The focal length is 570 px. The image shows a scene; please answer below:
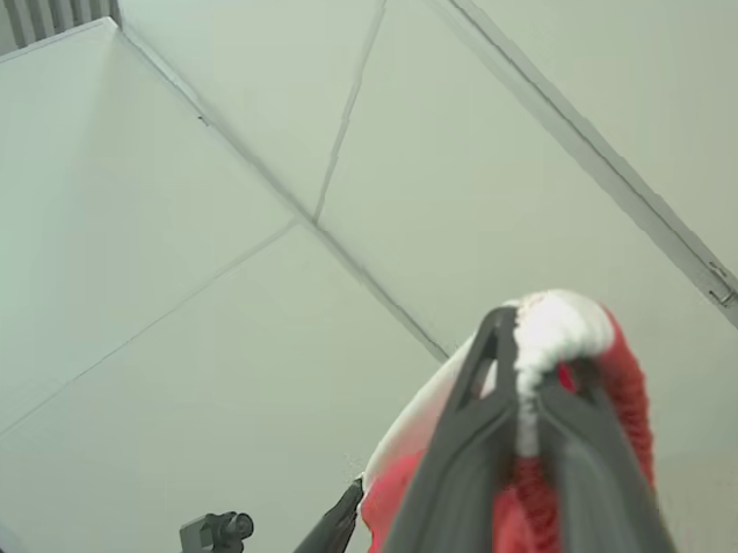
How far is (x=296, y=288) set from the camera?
5.334 feet

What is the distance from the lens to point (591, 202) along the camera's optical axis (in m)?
0.857

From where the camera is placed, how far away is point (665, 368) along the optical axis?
0.959m

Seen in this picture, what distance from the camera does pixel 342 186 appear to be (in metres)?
1.347

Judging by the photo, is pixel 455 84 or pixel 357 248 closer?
pixel 455 84

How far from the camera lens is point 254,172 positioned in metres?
1.700

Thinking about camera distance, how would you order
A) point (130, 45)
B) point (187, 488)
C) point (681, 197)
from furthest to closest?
point (130, 45)
point (187, 488)
point (681, 197)

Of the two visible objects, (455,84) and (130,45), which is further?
(130,45)

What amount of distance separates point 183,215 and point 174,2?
1.679 ft

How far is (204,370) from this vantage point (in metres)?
1.552

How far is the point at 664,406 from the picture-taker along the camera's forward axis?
1.020 metres

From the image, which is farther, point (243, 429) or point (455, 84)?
point (243, 429)

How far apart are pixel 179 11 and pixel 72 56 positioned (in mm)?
466

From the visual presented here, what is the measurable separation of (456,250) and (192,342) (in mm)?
741

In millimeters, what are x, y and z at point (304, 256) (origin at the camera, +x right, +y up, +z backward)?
(-164, 53, -1651)

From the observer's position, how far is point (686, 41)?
0.606 metres

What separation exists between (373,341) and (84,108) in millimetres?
962

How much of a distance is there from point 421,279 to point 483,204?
37.5 centimetres

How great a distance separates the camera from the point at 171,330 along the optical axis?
1567 mm

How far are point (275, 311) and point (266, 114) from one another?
1.645 feet

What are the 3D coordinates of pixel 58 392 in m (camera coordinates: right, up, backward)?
(-0.691, -0.266, -1.507)

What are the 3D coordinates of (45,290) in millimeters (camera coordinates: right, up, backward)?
(-742, -33, -1563)

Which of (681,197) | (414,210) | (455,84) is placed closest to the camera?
(681,197)
